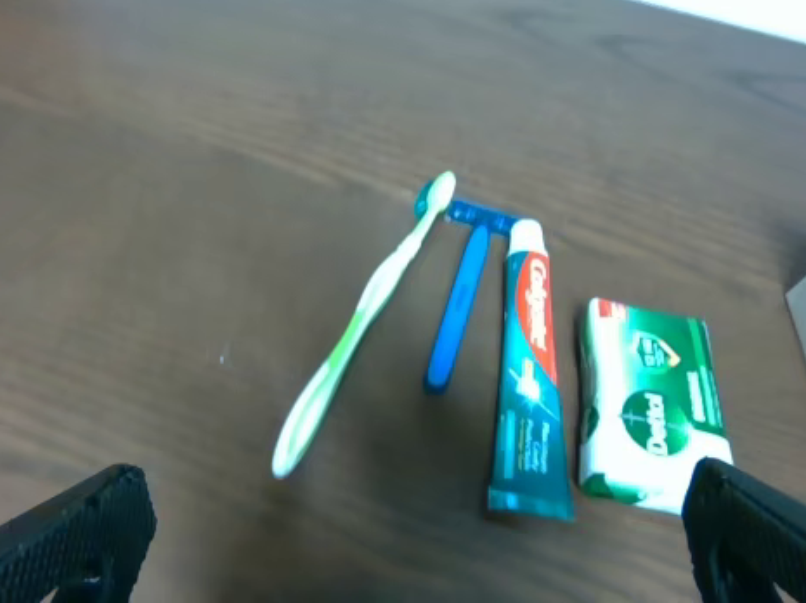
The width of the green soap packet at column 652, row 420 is 2 in.
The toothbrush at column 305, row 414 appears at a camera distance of 9 in.
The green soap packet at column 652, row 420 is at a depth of 9 in.
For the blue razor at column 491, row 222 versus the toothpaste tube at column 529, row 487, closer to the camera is the toothpaste tube.
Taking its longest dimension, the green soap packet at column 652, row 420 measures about 3 in.
